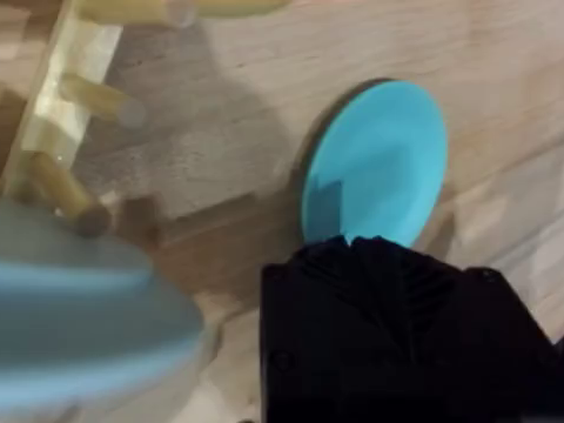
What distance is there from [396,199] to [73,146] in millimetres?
188

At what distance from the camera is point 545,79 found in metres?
0.34

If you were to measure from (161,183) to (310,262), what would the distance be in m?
0.07

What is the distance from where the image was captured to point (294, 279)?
15.9cm

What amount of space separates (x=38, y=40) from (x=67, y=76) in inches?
0.85

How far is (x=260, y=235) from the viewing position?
0.21 meters

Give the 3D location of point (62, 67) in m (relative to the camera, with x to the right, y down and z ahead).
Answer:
(-0.065, -0.042, 0.122)

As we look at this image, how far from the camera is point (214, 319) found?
21.0cm

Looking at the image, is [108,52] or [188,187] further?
[188,187]

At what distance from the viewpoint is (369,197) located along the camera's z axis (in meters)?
0.25

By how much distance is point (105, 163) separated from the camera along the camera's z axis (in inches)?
6.02

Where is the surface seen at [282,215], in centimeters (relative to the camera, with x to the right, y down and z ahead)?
(0.0, 0.2, 21.6)

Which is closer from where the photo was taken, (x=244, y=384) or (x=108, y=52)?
(x=108, y=52)

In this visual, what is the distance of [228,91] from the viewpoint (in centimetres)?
17.5

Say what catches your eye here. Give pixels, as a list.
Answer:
- pale blue plate (9,310)

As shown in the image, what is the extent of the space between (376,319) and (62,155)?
11.3 cm

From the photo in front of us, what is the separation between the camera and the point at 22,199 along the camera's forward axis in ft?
0.41
